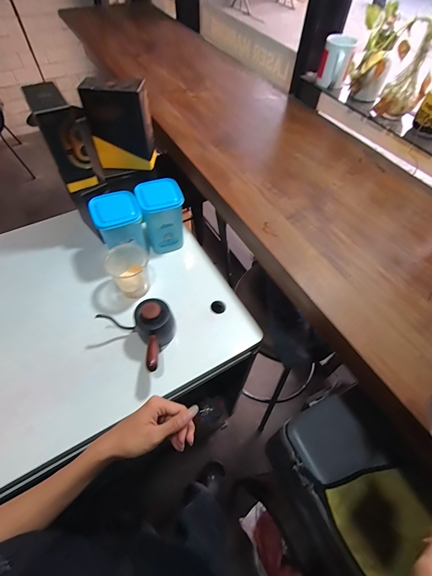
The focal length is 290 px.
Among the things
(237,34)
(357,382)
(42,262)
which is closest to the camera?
(357,382)

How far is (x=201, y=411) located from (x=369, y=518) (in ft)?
1.937

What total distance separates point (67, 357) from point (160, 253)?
12.42 inches

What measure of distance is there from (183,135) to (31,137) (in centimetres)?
220.0

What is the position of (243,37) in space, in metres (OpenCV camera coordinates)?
(0.102, -0.948, 1.081)

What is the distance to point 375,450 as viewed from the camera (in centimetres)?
56.6

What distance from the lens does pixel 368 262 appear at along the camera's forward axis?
516 mm

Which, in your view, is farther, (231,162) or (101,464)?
(231,162)

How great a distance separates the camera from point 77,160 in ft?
1.870

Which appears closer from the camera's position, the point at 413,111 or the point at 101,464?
the point at 101,464

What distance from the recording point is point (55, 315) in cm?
64.2

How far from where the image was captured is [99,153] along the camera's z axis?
2.032 feet

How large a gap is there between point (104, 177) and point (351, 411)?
733 millimetres

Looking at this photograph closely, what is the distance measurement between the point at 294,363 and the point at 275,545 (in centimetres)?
63.9

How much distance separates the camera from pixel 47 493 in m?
0.349

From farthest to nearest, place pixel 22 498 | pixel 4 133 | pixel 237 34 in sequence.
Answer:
1. pixel 4 133
2. pixel 237 34
3. pixel 22 498

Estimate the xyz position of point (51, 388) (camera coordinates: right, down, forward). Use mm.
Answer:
(-315, 192, 548)

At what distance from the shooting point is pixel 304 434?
599 millimetres

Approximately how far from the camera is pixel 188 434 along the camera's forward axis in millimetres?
409

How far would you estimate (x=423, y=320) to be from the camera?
450 millimetres

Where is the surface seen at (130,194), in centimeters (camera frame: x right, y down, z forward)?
(-18.5, -20.2, 61.7)

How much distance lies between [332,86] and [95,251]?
29.53 inches
